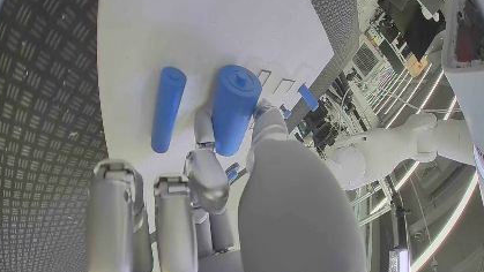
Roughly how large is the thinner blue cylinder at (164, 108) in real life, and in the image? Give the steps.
Physical size ≈ 4.8 cm
Endpoints: (154, 152), (175, 68)
Size in pixels = √((175 − 154)² + (152 − 68)²) = 87 px
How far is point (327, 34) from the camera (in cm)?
18.3
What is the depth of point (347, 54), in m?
0.387
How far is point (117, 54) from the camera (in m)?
0.052
